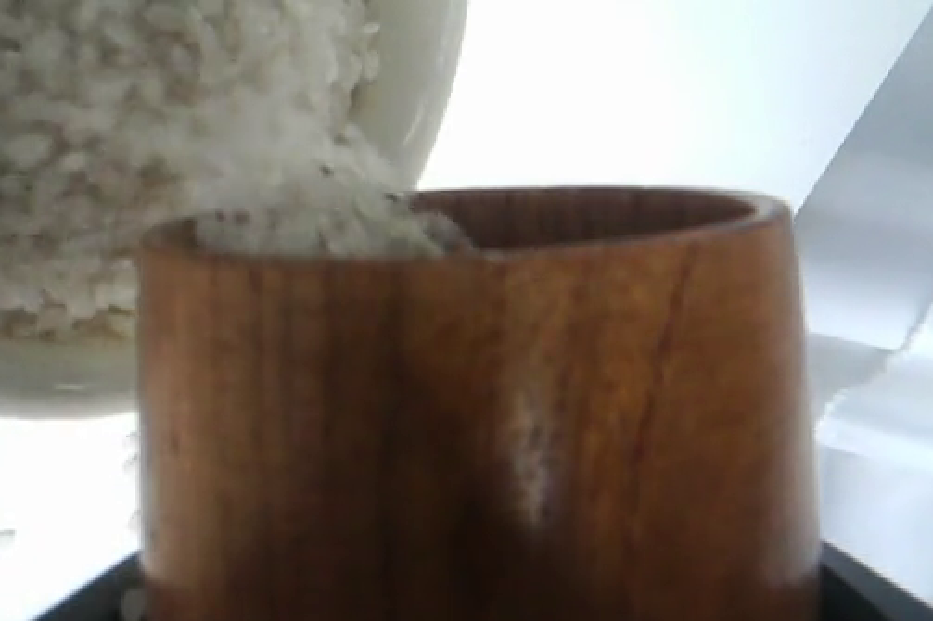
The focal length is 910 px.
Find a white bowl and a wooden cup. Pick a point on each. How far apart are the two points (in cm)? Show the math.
White bowl: pixel (8, 379), depth ≈ 12.5 cm
Wooden cup: pixel (481, 557), depth ≈ 7.0 cm
Gap across the image ≈ 6.5 cm
Depth gap = 12.5 - 7.0 = 5.5 cm
Total distance = sqrt(gap across the image^2 + depth gap^2) = sqrt(6.5^2 + 5.5^2) = 8.5 cm
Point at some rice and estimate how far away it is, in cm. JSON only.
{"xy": [49, 128], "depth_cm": 12.0}
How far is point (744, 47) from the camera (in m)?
0.372
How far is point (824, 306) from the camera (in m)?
0.691
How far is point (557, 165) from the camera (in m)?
0.287
